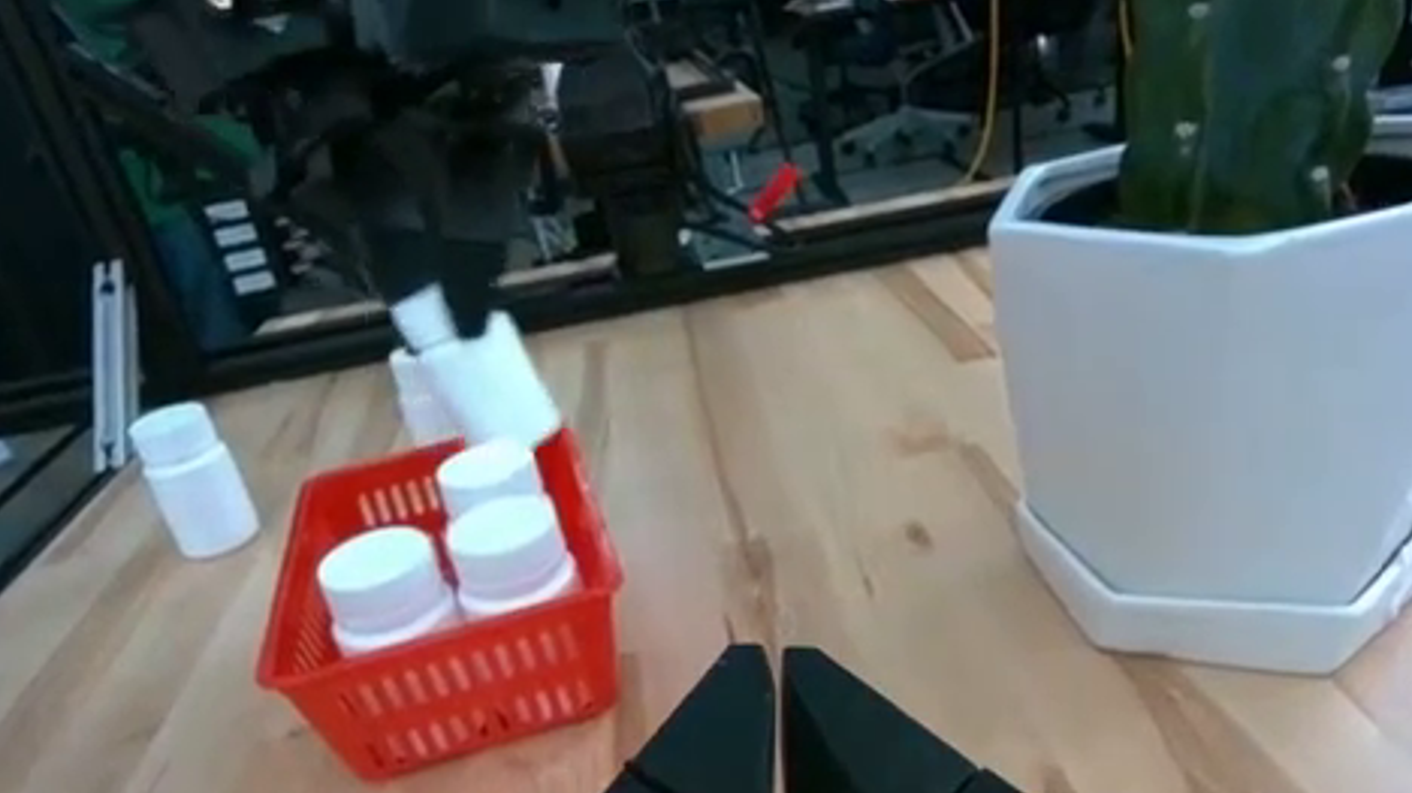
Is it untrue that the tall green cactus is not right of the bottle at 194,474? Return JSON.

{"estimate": "yes"}

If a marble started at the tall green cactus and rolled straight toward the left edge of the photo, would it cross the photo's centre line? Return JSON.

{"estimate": "yes"}

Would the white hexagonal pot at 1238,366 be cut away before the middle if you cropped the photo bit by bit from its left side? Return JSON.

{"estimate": "no"}

